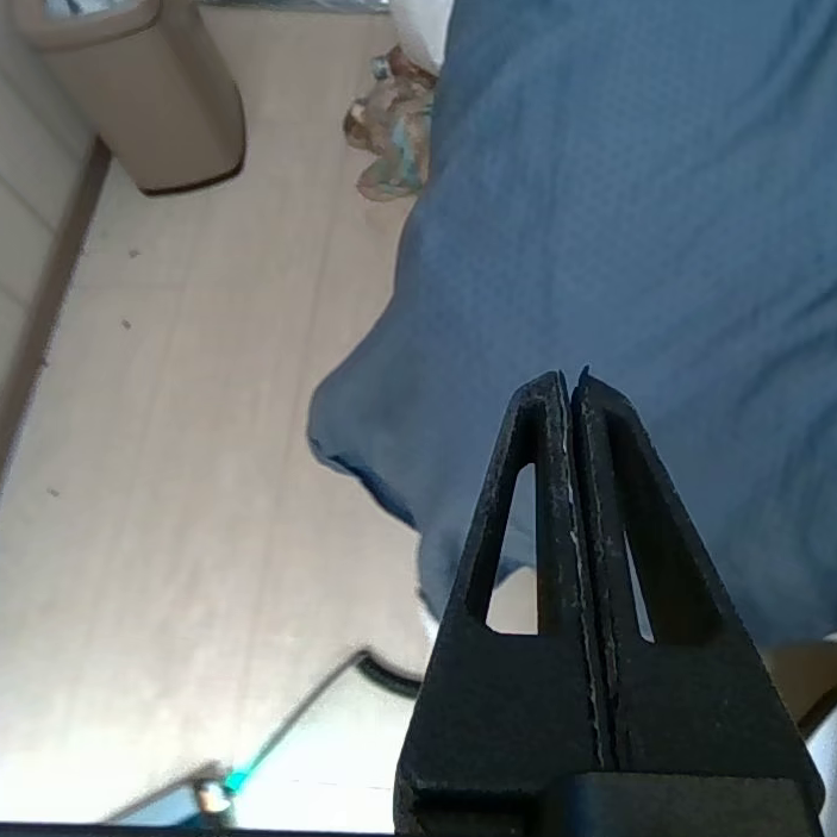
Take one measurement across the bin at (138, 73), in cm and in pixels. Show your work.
Real size: about 23.0 cm
Endpoints: (76, 106), (211, 36)
Size in pixels = sqrt((211 - 76)^2 + (106 - 36)^2) = 152 px
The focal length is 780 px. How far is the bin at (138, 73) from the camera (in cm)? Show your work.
Distance = focal length * real size / size in pixels = 780 * 23.0 / 152 = 118.0 cm
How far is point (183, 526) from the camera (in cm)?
109.3
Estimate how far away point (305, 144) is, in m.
1.335
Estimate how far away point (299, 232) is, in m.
1.271
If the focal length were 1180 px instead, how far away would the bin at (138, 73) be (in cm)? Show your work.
Distance = focal length * real size / size in pixels = 1180 * 23.0 / 152 = 178.6 cm
